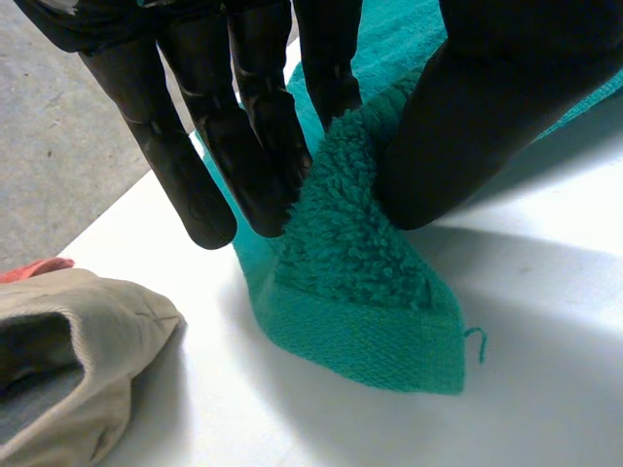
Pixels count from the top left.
The range from the camera to point column 13, row 140 is nineteen inches.
distance from point column 97, row 410 to point column 89, row 206 is roughly nineteen inches
The estimated depth of point column 89, row 206 from the camera is twenty-one inches.
Point column 70, row 106 is more remote from the camera than point column 92, row 402 by fifteen inches.
Point column 29, row 63 and point column 92, row 402 are twenty-one inches apart.
Going straight from point column 13, row 140 to point column 99, row 189 covers four inches.
